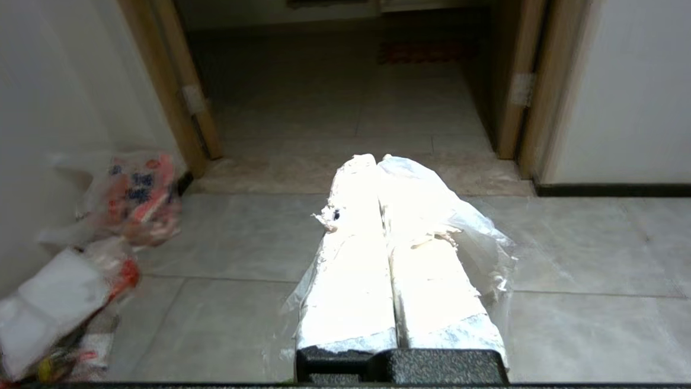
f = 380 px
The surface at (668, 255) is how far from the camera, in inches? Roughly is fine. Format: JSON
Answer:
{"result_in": 37}
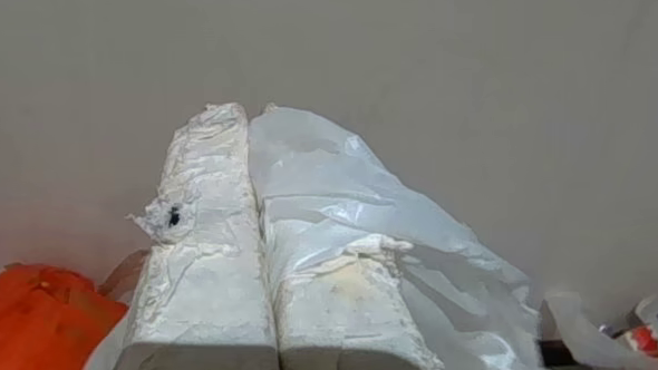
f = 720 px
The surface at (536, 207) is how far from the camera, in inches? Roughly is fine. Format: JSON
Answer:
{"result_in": 34}
